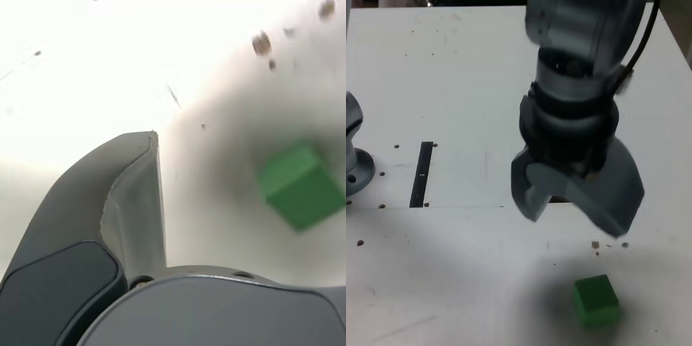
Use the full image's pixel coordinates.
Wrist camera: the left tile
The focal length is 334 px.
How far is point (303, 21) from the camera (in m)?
0.20
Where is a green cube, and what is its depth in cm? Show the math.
Pixel: (302, 186)
Edge pixels: (277, 156), (321, 220)
Size in the image = sqrt((321 - 277)^2 + (220 - 156)^2) = 78 px
Actual size: about 5.2 cm
Depth = focal length * actual size / size in the image = 334 * 5.2 / 78 = 22.3 cm
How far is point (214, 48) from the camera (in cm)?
21.1
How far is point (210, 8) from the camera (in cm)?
20.0
